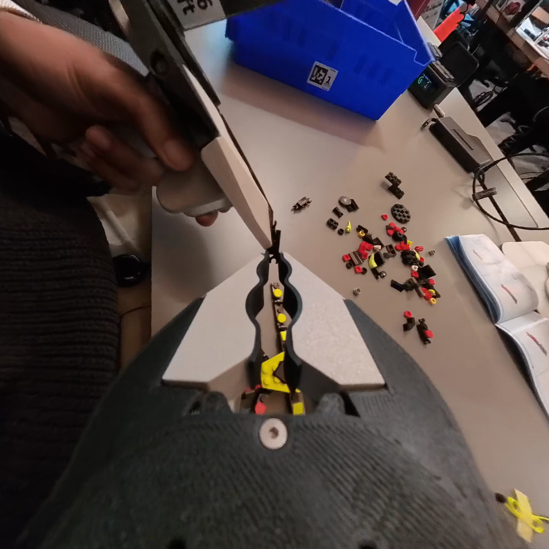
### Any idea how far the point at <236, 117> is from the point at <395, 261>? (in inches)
~11 inches

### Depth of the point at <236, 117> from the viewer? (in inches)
~12 inches

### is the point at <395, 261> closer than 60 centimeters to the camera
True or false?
true

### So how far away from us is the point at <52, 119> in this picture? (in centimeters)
~14 centimeters

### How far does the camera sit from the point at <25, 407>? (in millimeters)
~116 millimeters

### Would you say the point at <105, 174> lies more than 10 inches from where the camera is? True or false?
false

